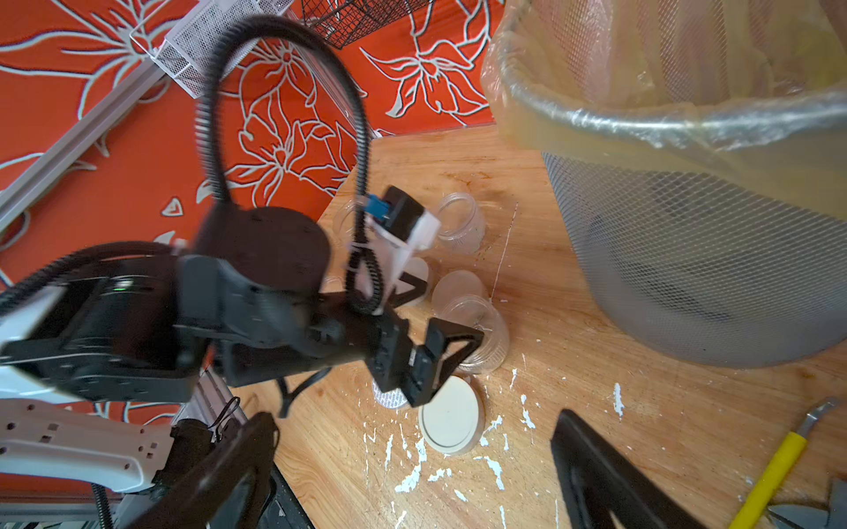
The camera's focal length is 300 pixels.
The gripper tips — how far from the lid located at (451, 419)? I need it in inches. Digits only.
11.8
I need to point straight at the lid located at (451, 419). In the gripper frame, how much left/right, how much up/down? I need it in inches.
right 1.7 / down 9.3
